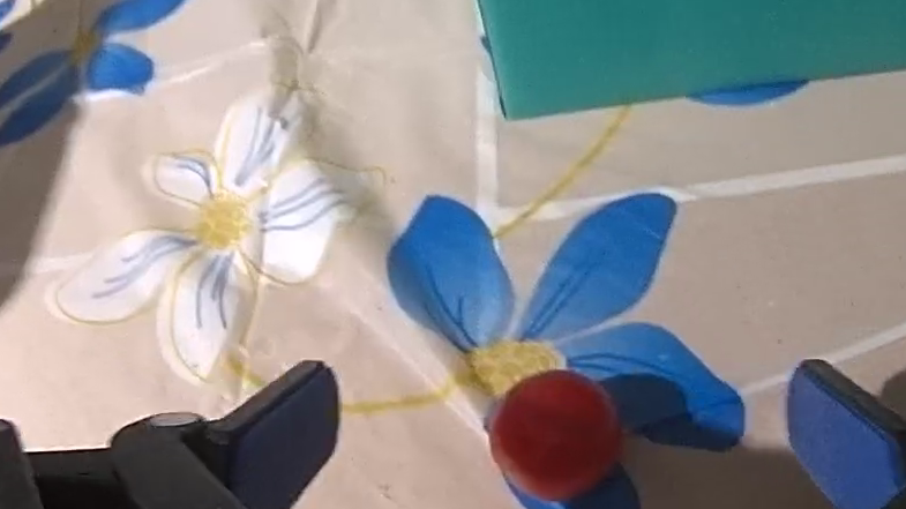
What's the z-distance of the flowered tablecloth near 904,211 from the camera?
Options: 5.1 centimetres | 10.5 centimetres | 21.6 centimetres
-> 21.6 centimetres
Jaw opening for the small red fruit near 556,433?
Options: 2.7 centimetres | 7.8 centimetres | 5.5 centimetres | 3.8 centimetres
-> 2.7 centimetres
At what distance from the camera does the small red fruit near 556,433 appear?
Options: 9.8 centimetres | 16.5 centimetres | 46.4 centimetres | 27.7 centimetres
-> 16.5 centimetres
